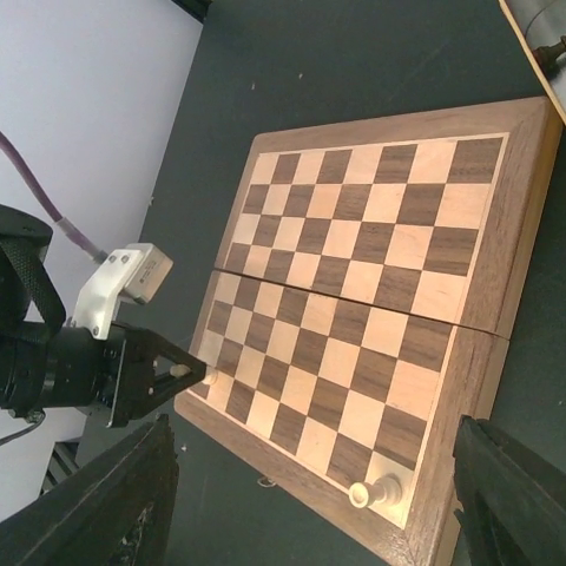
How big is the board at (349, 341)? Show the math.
Actual size ≈ 28.4 cm
Endpoints: (306, 503), (411, 114)
Size in pixels = √((411 − 306)² + (503 − 114)²) = 403 px
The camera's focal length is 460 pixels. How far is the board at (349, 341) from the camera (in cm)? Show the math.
Depth = focal length × actual size / size in pixels = 460 × 28.4 / 403 = 32.4 cm
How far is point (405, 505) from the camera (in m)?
0.264
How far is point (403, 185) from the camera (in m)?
0.322
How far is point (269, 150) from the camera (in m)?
0.448
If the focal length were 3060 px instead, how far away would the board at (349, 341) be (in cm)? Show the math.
Depth = focal length × actual size / size in pixels = 3060 × 28.4 / 403 = 215.6 cm
